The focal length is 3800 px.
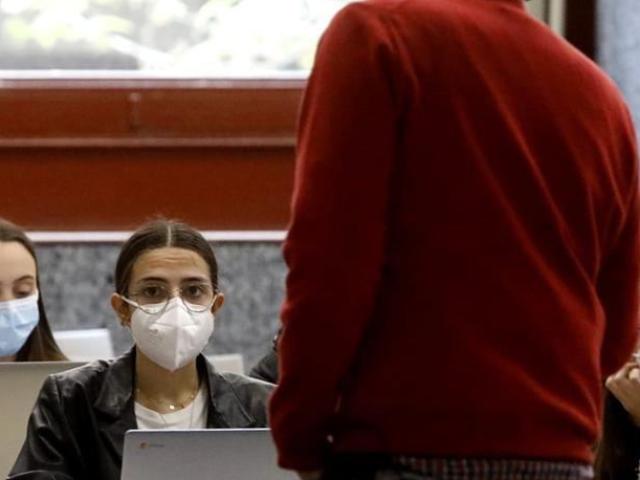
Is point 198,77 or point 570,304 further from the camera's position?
point 198,77

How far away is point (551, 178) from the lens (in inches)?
190

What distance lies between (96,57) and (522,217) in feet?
27.8

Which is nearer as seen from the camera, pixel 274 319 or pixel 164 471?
pixel 164 471

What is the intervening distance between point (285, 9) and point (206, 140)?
1.82ft

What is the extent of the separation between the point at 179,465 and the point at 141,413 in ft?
4.17

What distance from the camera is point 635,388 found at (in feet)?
23.0

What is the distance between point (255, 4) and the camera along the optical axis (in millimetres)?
13196

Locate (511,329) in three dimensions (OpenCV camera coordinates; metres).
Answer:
(0.23, 0.11, 4.65)

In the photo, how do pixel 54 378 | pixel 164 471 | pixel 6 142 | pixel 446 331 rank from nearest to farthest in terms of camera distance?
pixel 446 331 → pixel 164 471 → pixel 54 378 → pixel 6 142

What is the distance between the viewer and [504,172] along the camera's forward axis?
4.73 meters

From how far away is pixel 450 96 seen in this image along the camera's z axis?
4.68 metres

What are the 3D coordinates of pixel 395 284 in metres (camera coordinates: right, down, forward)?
(0.09, 0.05, 4.66)

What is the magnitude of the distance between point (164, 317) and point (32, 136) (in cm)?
522

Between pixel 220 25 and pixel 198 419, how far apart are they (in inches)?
212

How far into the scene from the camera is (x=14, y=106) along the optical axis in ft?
42.6

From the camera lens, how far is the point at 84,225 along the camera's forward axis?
12962mm

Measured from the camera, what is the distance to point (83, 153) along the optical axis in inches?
511

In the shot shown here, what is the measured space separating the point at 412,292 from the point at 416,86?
0.25 metres

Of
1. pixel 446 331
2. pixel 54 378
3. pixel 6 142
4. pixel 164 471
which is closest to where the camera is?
pixel 446 331

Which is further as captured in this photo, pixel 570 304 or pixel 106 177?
pixel 106 177

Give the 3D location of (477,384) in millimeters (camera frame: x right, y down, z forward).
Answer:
(190, 174, 4603)

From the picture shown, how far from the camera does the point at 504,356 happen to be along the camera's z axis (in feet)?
15.2
